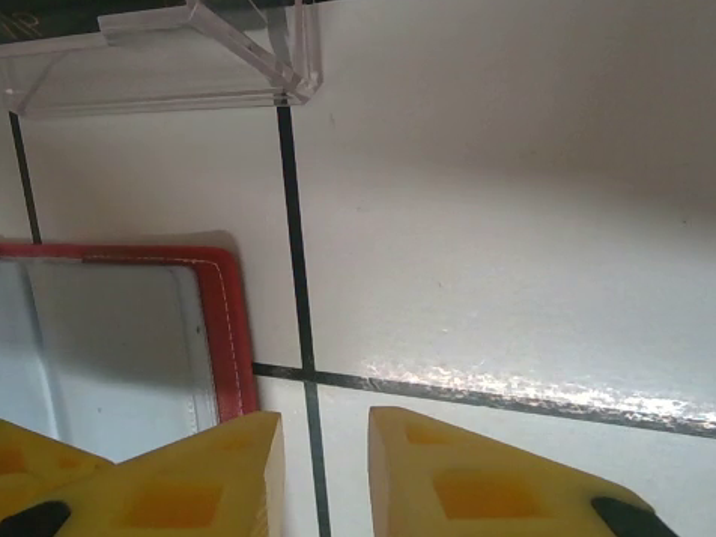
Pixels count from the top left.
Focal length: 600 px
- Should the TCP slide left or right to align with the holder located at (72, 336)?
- Left, I think.
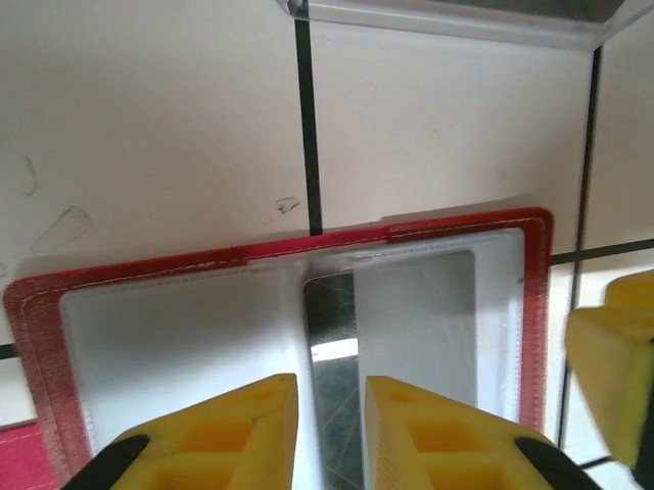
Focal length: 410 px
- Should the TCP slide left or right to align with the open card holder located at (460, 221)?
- Right, I think.
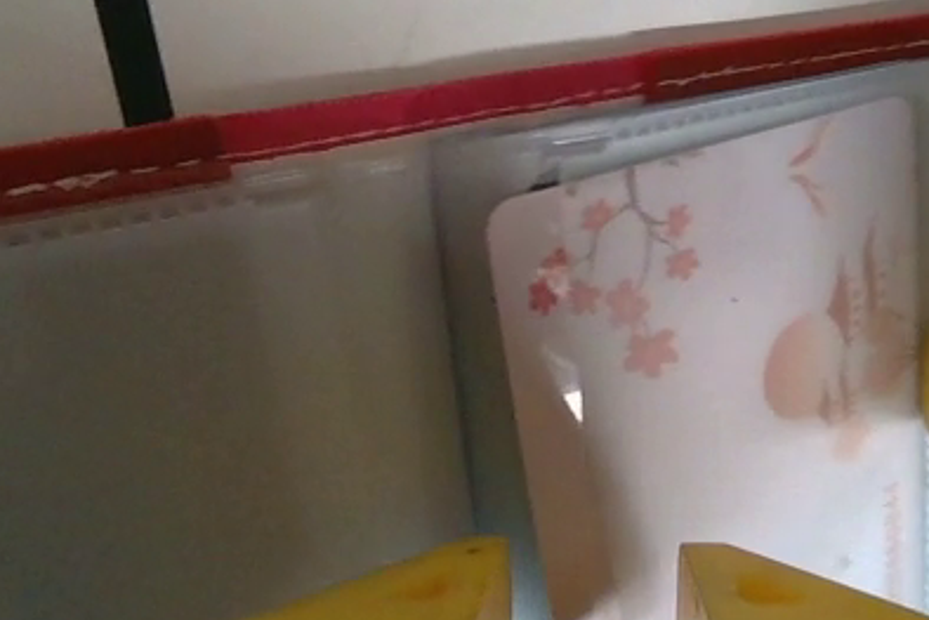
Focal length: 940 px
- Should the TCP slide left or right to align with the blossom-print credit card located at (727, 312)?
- Right, I think.
